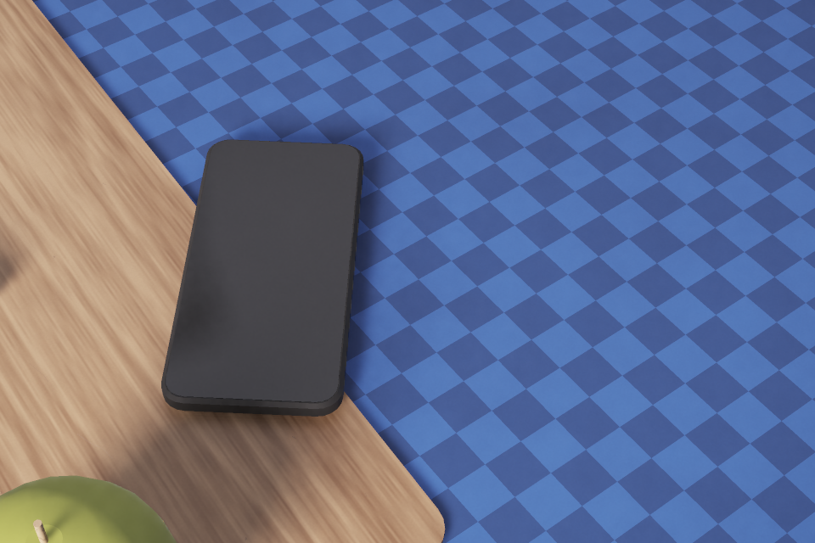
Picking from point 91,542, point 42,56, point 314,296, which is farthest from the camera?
point 42,56

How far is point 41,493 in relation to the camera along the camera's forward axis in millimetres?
411

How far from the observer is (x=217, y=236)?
0.560 m

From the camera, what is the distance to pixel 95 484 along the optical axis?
0.420m

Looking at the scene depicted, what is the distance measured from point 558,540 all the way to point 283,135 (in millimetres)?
238

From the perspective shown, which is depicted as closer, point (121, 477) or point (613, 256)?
point (121, 477)

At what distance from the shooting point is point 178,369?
0.514 meters

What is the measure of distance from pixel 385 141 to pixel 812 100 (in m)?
0.207

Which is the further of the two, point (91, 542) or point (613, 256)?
point (613, 256)

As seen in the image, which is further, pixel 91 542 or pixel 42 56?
pixel 42 56

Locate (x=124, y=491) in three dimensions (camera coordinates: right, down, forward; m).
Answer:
(-0.090, 0.070, 0.423)

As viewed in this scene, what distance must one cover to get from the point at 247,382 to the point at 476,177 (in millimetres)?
154

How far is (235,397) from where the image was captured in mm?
506

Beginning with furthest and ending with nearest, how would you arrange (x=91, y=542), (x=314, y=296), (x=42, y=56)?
(x=42, y=56), (x=314, y=296), (x=91, y=542)

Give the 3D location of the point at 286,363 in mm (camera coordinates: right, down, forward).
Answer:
(-47, 36, 517)

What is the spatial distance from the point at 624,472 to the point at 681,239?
0.124 m

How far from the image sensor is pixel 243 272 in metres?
0.547

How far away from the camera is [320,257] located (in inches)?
21.76

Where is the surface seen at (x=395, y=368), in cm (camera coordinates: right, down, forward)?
(-0.5, 3.9, 52.9)

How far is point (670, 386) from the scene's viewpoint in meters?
0.526

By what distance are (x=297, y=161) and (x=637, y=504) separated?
0.702 feet

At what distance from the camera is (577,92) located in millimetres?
638

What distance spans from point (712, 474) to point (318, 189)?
20.5 cm
